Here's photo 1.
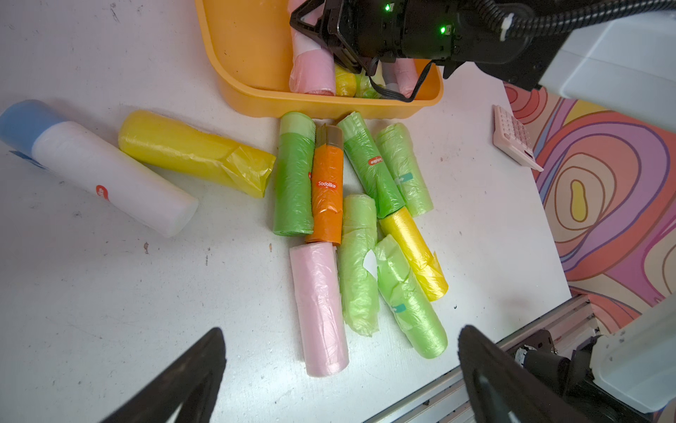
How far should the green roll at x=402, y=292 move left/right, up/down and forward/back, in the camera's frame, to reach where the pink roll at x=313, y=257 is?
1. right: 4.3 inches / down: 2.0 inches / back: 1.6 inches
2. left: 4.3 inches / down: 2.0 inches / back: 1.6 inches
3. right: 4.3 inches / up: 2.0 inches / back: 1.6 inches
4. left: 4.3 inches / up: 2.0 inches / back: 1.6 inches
4. left: 4.3 inches / up: 2.0 inches / back: 1.6 inches
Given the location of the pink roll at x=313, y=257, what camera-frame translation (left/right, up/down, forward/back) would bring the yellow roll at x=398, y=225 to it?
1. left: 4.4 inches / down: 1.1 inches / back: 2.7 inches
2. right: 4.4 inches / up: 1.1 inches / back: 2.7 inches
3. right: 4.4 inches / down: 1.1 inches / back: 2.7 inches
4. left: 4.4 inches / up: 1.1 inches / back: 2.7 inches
1. left: 4.4 inches / down: 1.1 inches / back: 2.7 inches
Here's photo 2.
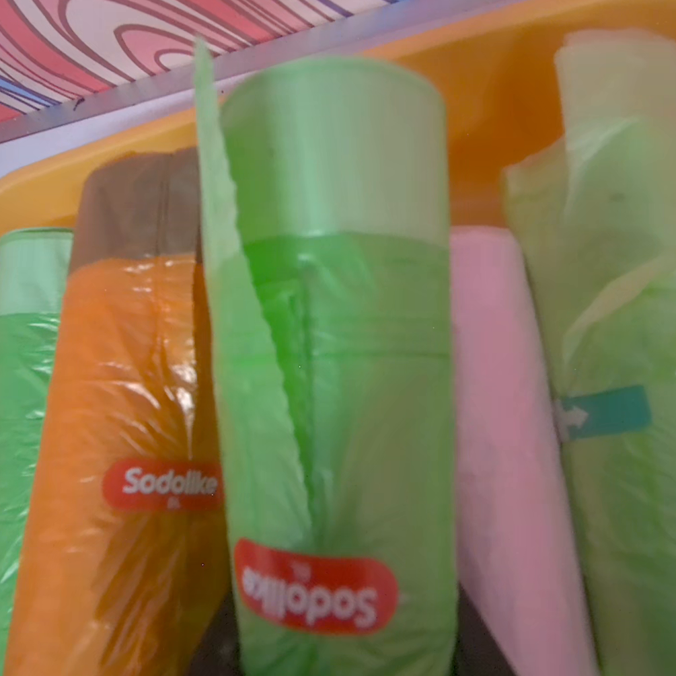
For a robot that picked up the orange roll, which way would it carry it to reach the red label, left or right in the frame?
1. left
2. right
2. right
